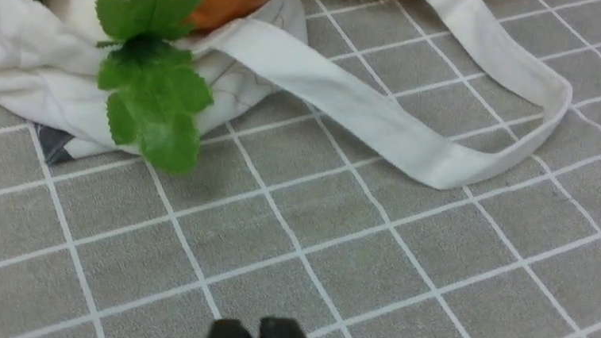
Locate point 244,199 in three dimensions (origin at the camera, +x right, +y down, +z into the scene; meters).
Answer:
(-0.027, 0.015, 0.344)

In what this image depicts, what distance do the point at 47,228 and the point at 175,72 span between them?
0.091 m

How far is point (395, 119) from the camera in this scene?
338 mm

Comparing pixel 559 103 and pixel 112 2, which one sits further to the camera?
pixel 559 103

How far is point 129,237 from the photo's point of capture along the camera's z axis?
319 millimetres

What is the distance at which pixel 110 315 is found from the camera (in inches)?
11.46

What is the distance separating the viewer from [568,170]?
0.390m

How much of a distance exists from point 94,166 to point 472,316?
189 mm

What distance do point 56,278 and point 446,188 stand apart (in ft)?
0.629

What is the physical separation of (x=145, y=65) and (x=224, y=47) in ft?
0.127

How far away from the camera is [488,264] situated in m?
0.339

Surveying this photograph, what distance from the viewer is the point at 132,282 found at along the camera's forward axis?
30.3 cm

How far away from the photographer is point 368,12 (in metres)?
0.457

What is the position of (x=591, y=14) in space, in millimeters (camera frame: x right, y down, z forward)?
(190, -101, 495)

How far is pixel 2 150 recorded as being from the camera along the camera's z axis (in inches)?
13.41

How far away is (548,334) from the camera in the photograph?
31.9cm

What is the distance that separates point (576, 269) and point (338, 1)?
21.7cm

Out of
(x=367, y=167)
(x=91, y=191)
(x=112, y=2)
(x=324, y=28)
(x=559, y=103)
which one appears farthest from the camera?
(x=324, y=28)

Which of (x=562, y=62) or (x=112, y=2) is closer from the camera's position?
(x=112, y=2)

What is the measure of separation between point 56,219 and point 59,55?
75mm

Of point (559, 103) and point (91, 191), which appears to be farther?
point (559, 103)

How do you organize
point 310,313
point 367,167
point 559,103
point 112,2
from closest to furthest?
point 112,2 → point 310,313 → point 367,167 → point 559,103

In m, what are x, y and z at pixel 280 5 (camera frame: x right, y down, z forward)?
(-0.011, -0.089, 0.397)
